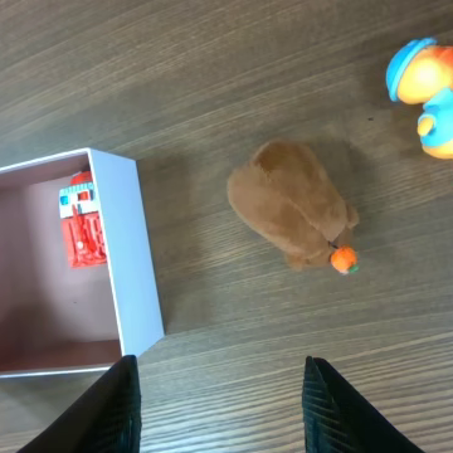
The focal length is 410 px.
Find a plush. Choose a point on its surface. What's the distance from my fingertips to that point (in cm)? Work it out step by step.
Where the fingertips would meet: at (224, 375), depth ~ 9.5 cm
Plush: at (286, 200), depth ~ 31.5 cm
Forward = object depth - fingertip depth = 31.5 - 9.5 = 22.0 cm
Right of the fingertips ~ 4.7 cm
Down from the fingertips ~ -5.4 cm
Straight-line distance = sqrt(forward**2 + right**2 + down**2) = sqrt(22.0**2 + 4.7**2 + (-5.4)**2) = 23.1 cm
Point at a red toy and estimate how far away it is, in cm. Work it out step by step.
Pixel: (79, 206)
Edges: (74, 175), (87, 266)
Apparent size = sqrt((87 - 74)**2 + (266 - 175)**2) = 92 px
Real size ~ 8.9 cm
Depth = focal length * real size / apparent size = 410 * 8.9 / 92 = 39.7 cm
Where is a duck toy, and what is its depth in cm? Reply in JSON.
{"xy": [423, 82], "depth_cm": 32.8}
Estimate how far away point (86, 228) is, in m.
0.375
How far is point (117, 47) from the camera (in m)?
0.435
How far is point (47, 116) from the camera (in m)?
0.458
